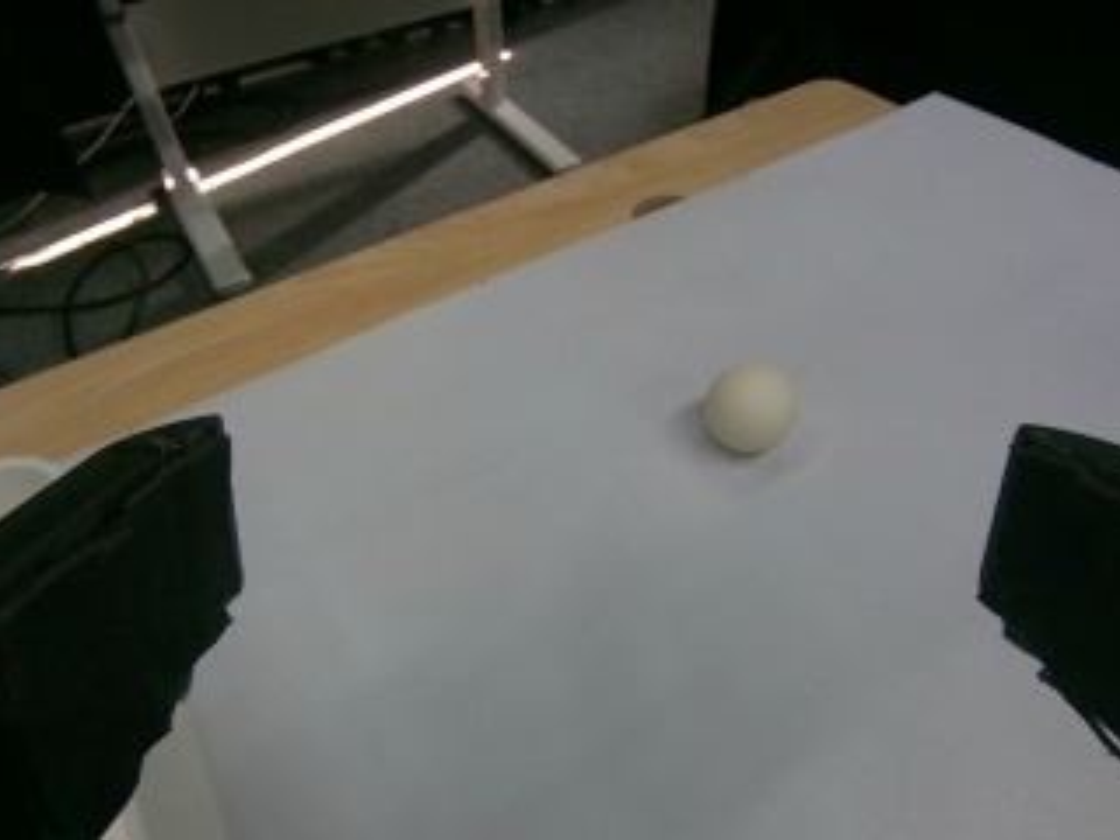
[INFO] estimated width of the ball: 1.6 inches
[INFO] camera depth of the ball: 12.8 inches
